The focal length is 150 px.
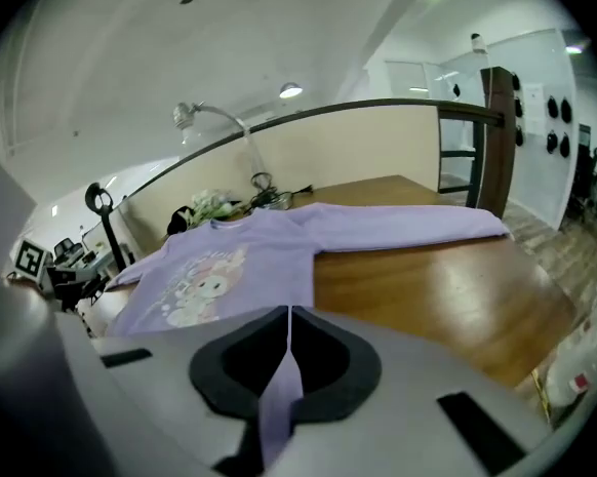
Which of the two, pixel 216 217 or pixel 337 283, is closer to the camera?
pixel 337 283

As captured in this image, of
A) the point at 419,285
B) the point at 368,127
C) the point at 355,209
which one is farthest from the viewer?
the point at 368,127

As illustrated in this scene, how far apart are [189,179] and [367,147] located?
723mm

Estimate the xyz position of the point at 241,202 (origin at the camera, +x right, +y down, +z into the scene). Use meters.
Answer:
(-0.228, -0.144, 0.585)

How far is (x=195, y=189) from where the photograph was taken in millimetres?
577

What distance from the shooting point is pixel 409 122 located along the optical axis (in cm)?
39.0

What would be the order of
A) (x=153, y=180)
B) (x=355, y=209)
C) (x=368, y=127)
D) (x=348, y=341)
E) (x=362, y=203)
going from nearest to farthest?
(x=348, y=341), (x=355, y=209), (x=362, y=203), (x=368, y=127), (x=153, y=180)

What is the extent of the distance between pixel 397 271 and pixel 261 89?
5.179m

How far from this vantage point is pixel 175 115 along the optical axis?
10.21 inches

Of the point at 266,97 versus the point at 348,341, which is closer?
the point at 348,341

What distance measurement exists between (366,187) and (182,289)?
21.02 inches

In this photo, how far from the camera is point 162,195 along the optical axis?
59.9 cm

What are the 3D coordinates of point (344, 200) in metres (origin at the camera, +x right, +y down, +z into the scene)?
(0.123, -0.101, 0.399)

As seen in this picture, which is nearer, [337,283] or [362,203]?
[337,283]

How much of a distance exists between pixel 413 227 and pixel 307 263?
181 mm

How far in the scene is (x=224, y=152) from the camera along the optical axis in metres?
0.497

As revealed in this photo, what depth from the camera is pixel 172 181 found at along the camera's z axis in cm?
56.0

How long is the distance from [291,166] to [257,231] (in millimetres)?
302

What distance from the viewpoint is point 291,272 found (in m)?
0.203

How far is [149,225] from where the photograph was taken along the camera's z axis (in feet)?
2.298

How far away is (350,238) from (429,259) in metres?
0.116

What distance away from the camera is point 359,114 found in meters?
0.403

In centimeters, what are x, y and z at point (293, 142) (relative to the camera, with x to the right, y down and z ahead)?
(-1.4, -32.7, 47.0)
